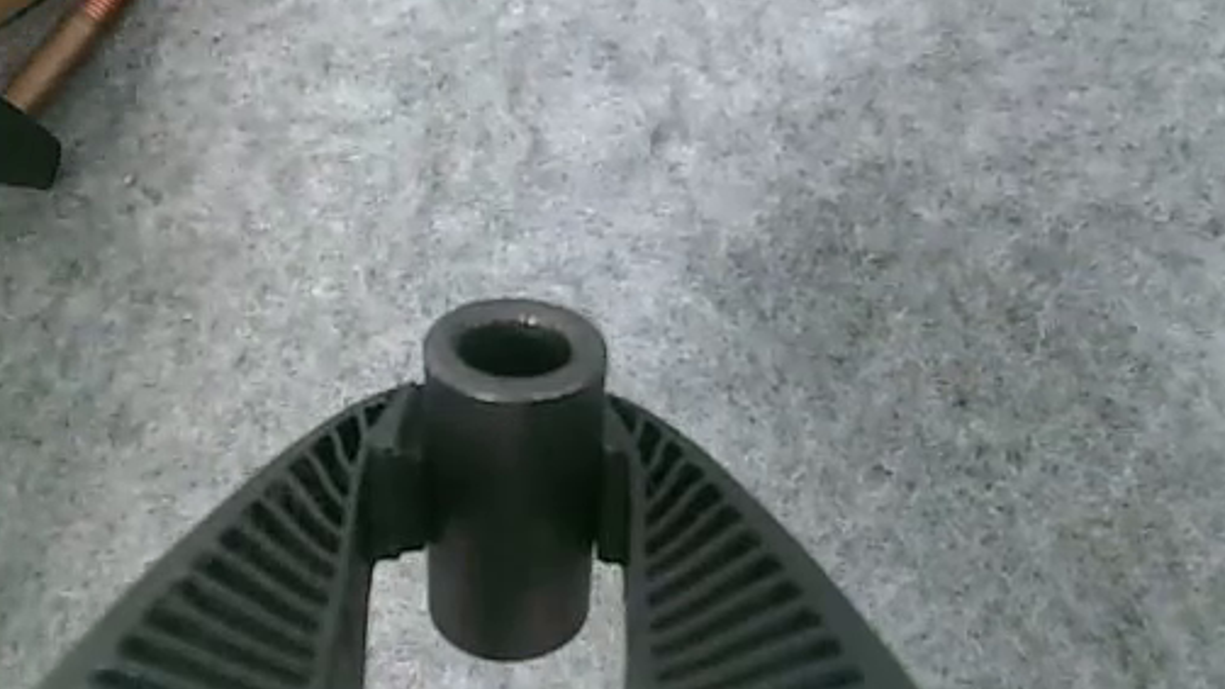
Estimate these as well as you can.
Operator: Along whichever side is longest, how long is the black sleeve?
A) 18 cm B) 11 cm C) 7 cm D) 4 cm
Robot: D
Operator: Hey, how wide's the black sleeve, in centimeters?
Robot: 3 cm.
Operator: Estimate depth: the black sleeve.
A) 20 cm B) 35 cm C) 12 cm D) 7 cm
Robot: C
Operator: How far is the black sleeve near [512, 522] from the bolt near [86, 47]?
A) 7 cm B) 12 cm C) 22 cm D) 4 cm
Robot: C
